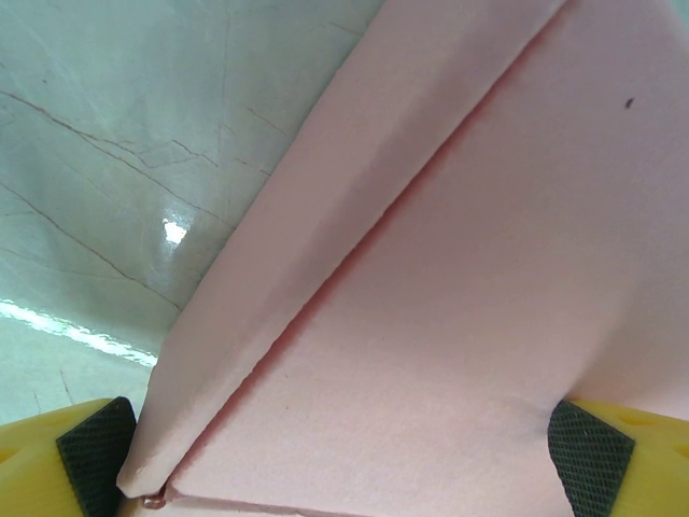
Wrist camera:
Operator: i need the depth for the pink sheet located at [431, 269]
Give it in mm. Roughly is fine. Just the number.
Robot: 64
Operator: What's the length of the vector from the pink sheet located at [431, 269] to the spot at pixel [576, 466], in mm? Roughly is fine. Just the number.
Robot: 55
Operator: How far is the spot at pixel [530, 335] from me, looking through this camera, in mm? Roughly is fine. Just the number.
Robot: 77
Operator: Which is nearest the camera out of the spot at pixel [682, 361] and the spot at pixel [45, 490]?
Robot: spot at pixel [45, 490]
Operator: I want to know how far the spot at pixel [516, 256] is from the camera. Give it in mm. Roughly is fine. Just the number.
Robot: 67
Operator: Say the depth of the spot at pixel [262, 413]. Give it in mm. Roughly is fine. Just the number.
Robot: 72
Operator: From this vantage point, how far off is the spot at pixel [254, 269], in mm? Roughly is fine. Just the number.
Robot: 71
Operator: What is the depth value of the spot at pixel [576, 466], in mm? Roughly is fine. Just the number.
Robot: 83
